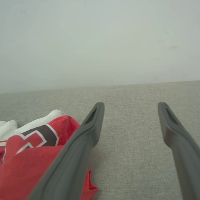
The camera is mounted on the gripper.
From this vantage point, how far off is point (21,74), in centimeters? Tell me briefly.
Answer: 70.4 centimeters.
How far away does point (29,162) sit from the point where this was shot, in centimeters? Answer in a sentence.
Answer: The camera is 15.3 centimeters from point (29,162).
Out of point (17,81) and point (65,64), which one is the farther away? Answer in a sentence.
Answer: Point (17,81) is farther.
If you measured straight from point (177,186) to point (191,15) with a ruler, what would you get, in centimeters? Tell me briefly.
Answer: About 51.5 centimeters, straight-line.
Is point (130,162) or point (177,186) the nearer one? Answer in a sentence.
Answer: Pretty sure it's point (177,186).
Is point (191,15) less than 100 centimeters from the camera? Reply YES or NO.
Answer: YES.
